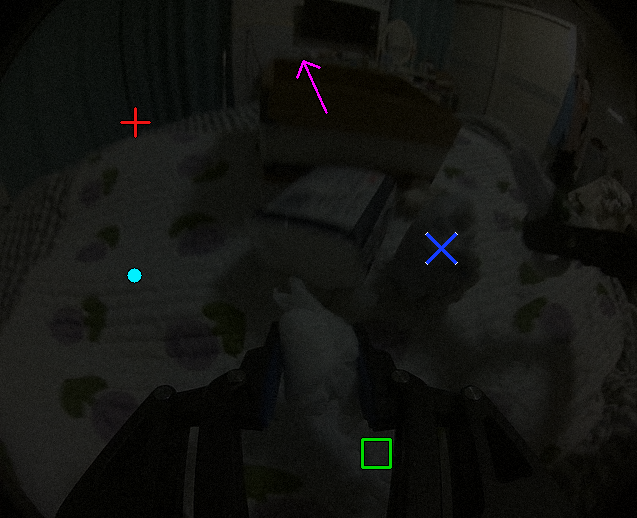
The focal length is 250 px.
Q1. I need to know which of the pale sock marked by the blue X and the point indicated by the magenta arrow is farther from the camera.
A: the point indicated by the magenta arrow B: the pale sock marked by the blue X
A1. A

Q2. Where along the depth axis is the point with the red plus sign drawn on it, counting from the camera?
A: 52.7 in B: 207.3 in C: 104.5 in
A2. A

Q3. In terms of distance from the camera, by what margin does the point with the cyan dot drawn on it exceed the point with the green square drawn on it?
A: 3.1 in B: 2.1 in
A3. A

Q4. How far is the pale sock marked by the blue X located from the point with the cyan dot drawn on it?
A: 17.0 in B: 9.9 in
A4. B

